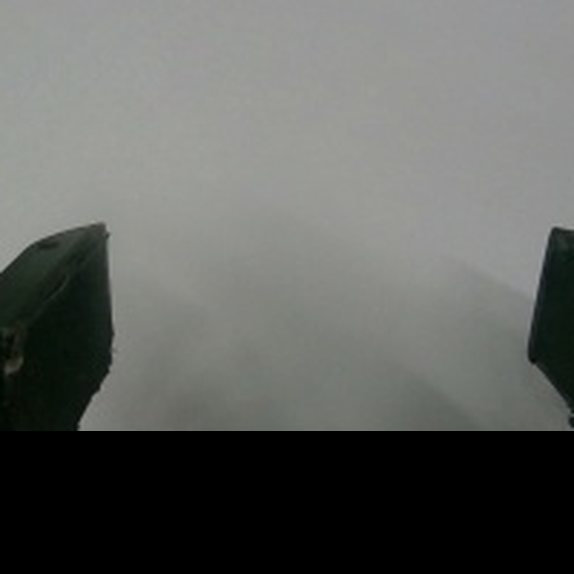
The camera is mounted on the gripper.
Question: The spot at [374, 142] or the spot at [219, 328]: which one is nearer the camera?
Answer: That would be the spot at [219, 328].

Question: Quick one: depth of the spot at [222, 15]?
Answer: I'd estimate 0.21 metres.

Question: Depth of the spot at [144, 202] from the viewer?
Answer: 0.16 metres, roughly.

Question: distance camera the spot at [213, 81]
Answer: Roughly 0.19 metres.

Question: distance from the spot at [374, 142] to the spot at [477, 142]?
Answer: Roughly 0.03 metres.

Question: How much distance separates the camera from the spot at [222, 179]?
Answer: About 0.16 metres.

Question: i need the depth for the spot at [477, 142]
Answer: The depth is 0.17 metres.

